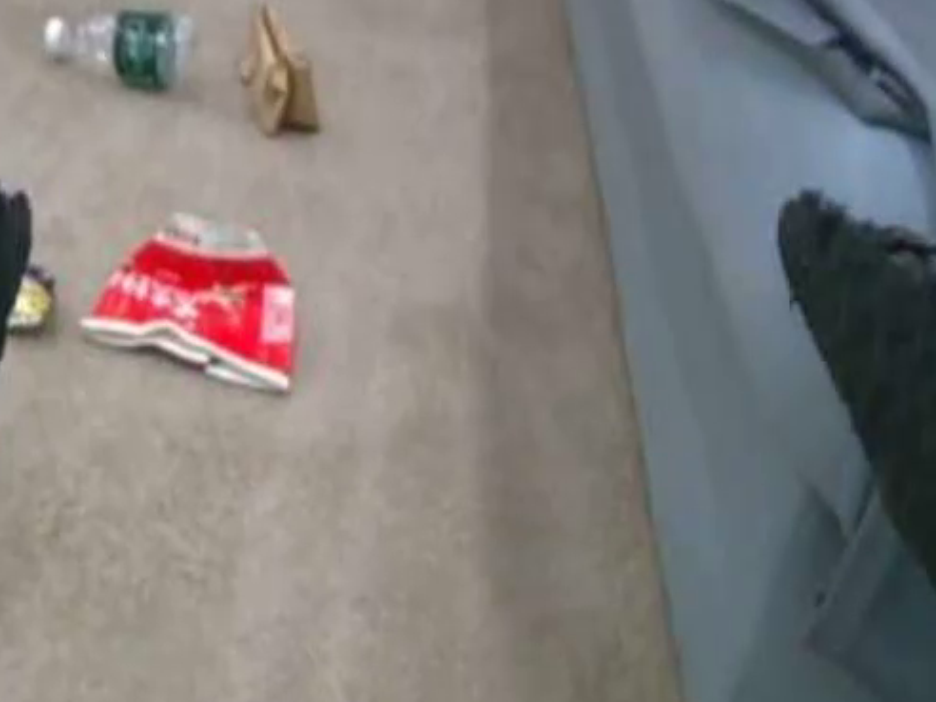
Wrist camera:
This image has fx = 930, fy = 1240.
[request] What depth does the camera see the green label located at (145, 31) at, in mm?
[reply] 1026 mm, roughly.
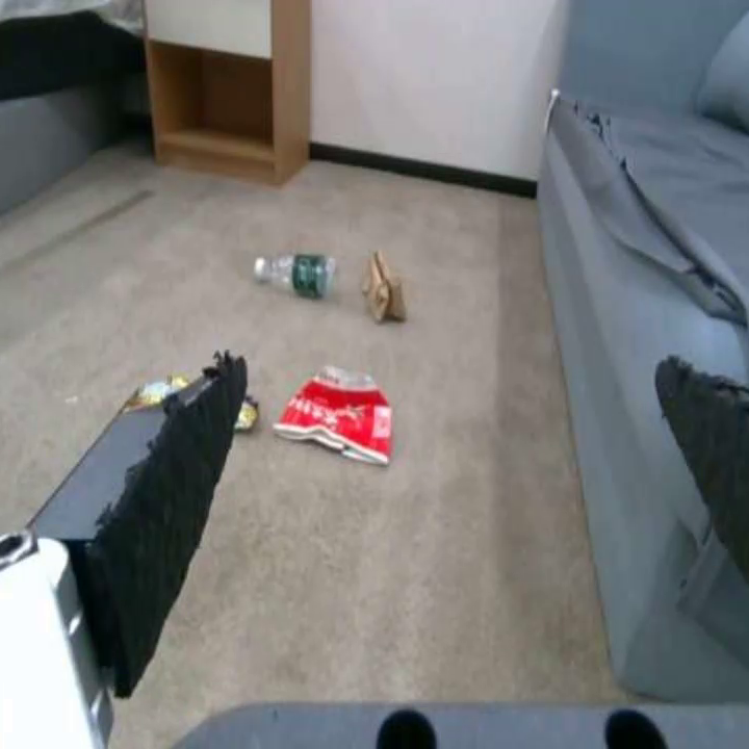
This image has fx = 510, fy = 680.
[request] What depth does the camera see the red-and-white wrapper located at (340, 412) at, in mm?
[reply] 743 mm, roughly.
